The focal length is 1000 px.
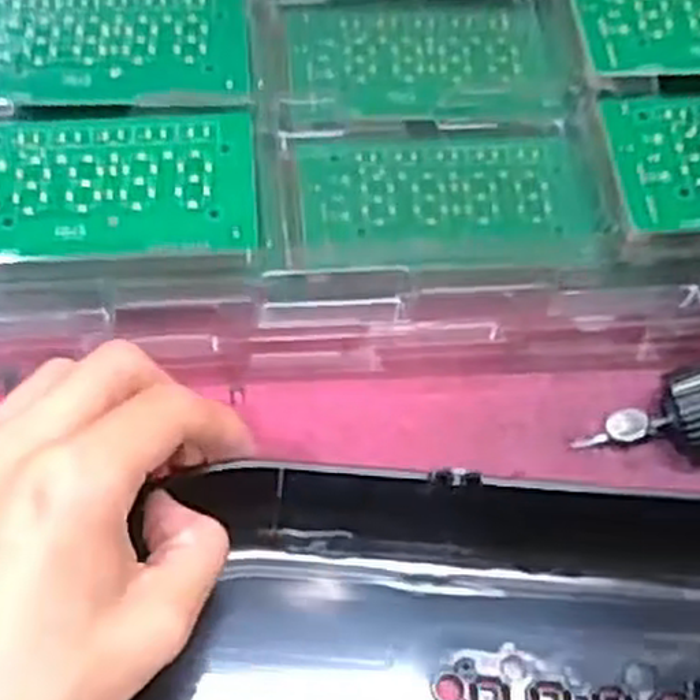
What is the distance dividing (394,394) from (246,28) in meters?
0.152

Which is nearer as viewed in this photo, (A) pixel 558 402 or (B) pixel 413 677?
(B) pixel 413 677

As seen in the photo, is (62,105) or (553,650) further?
(62,105)

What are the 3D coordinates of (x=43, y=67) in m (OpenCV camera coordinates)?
(-0.116, -0.106, 0.374)

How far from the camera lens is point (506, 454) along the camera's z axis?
363 millimetres

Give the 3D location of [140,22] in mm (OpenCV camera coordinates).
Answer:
(-82, -126, 391)

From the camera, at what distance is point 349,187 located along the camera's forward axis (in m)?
0.379

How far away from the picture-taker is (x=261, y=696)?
0.999 feet

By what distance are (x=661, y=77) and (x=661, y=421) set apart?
0.129 metres

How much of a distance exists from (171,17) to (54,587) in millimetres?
247

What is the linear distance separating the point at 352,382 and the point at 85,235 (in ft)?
0.359

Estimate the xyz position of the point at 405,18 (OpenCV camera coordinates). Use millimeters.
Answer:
(20, -132, 425)

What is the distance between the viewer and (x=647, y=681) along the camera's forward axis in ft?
1.070

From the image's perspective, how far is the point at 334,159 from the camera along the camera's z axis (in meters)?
0.385

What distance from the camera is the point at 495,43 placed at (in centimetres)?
42.5

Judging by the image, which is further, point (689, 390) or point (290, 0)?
point (290, 0)

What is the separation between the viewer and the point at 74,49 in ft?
1.250

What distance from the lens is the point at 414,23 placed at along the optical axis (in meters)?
0.425

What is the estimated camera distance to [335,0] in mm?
422

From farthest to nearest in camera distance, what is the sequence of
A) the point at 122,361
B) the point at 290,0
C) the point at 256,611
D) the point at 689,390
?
1. the point at 290,0
2. the point at 689,390
3. the point at 256,611
4. the point at 122,361

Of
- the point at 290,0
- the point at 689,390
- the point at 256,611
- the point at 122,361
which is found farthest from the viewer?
the point at 290,0

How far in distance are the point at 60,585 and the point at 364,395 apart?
160mm

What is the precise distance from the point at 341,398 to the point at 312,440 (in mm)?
21
